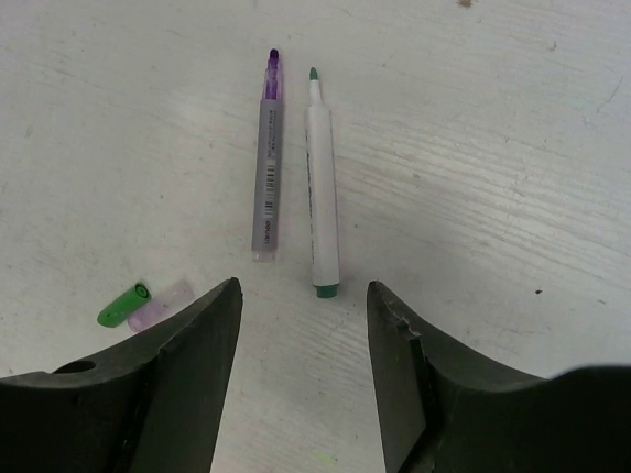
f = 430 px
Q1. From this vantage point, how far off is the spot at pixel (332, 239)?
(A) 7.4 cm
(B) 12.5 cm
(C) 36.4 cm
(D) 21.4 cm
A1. (D) 21.4 cm

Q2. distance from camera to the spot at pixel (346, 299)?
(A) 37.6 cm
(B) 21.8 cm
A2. (B) 21.8 cm

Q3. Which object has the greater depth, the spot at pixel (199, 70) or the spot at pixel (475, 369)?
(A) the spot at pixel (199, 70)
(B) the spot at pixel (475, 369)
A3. (A) the spot at pixel (199, 70)

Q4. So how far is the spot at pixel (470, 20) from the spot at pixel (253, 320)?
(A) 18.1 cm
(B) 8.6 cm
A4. (A) 18.1 cm

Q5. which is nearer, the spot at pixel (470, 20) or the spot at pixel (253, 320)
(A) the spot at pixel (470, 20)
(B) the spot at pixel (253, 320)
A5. (A) the spot at pixel (470, 20)

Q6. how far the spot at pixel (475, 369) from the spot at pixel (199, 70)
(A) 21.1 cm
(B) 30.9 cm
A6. (A) 21.1 cm

